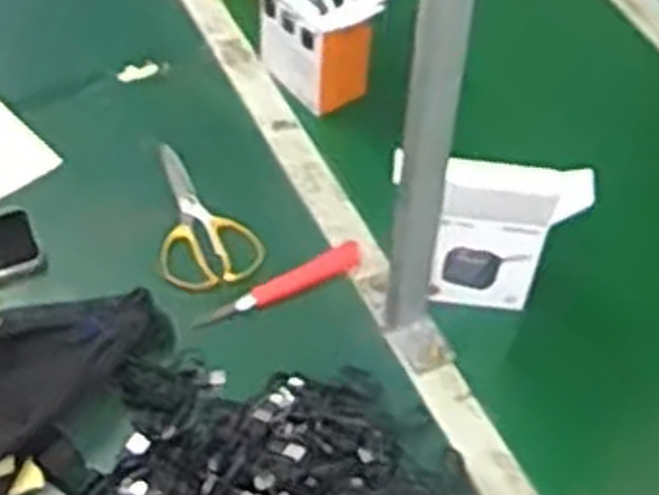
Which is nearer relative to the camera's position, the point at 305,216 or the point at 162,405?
the point at 162,405

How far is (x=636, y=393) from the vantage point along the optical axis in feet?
4.062

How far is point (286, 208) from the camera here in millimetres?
1117

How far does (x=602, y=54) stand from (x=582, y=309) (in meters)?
0.281

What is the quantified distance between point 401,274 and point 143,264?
0.244 metres

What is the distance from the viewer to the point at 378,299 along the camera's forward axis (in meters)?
1.036

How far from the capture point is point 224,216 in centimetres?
110.1

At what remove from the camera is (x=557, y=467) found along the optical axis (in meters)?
1.289

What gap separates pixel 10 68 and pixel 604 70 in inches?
25.29

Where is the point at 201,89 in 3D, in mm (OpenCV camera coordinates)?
(-134, -165, 1213)

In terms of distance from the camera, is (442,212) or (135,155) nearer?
(442,212)

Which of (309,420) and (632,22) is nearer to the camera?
(309,420)

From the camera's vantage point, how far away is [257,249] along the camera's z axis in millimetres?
1075

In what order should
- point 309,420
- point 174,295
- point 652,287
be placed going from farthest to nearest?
point 652,287, point 174,295, point 309,420

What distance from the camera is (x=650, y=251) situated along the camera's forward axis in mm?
1257

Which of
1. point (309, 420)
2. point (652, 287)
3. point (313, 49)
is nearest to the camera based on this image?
point (309, 420)

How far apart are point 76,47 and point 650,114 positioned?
0.620 metres

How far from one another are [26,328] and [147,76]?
1.174 ft

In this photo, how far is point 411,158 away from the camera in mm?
868

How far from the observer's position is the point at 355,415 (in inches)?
37.51

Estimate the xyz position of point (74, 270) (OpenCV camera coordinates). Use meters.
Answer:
(-0.230, 0.021, 1.037)

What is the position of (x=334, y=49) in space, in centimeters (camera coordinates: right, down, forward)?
(0.4, -19.3, 113.9)

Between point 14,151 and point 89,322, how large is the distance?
25.3cm
